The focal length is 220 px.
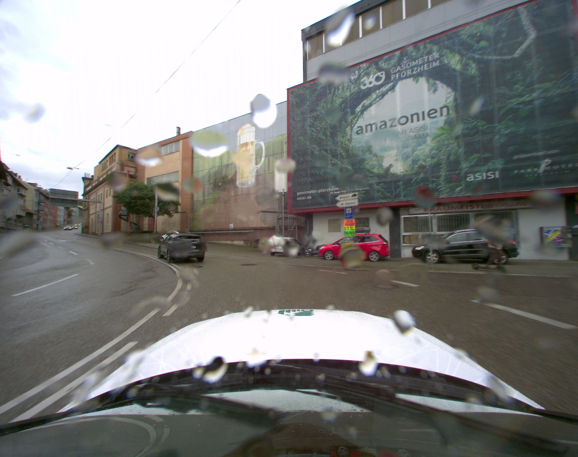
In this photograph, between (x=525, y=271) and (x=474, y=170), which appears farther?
(x=474, y=170)

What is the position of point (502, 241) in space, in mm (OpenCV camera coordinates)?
(8221, 561, 8477)

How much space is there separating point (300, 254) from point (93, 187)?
5479 centimetres

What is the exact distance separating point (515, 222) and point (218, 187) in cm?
3084

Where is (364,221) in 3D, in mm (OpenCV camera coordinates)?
(5084, -412, 15365)

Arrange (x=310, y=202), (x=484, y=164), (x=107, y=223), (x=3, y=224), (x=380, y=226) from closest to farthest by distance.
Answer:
1. (x=484, y=164)
2. (x=380, y=226)
3. (x=310, y=202)
4. (x=107, y=223)
5. (x=3, y=224)

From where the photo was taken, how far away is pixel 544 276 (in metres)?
7.24

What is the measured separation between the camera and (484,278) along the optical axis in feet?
22.9

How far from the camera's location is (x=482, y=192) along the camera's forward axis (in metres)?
11.6

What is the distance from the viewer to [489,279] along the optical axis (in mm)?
6901

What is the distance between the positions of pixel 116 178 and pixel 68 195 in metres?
9.93

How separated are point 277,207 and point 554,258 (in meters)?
21.0

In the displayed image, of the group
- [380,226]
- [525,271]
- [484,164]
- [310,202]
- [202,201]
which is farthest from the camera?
[202,201]

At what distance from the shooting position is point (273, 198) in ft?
90.3

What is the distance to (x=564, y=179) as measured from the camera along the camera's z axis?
10.3m

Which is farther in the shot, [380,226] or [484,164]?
[380,226]

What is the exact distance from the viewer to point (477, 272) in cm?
835

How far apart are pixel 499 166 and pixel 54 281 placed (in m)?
19.7

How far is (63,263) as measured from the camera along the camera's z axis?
35.8 ft

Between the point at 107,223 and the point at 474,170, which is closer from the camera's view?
the point at 474,170

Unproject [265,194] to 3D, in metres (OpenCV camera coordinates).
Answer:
(-3.63, -4.27, 28.17)

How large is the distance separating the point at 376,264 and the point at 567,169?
9.88 meters

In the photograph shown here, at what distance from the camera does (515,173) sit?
11.1 metres
